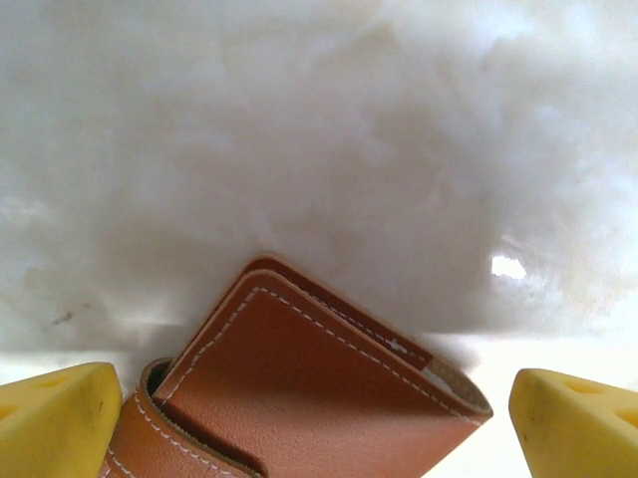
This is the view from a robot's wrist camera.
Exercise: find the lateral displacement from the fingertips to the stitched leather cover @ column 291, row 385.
left 0.005 metres
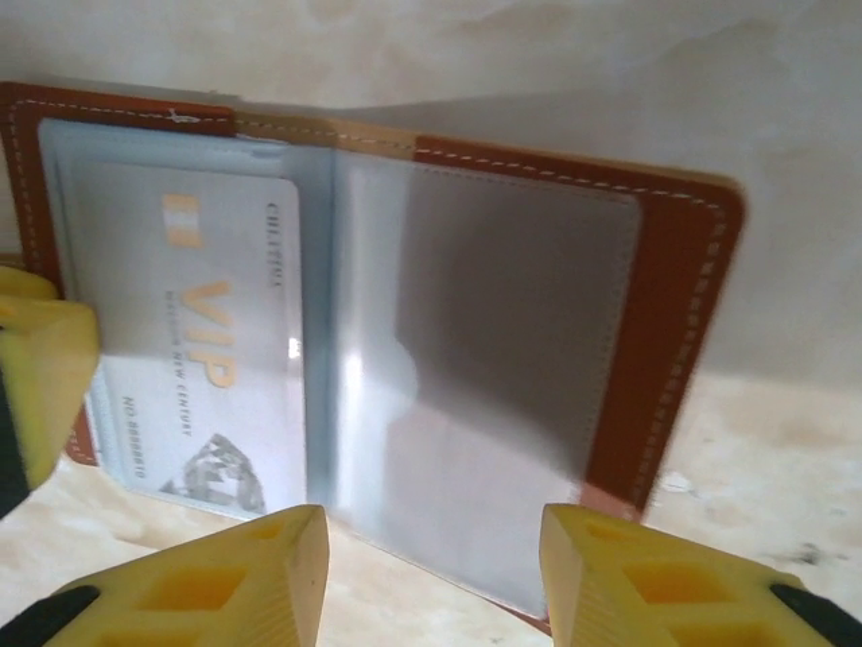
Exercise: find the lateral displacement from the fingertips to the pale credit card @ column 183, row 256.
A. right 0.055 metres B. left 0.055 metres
B. left 0.055 metres
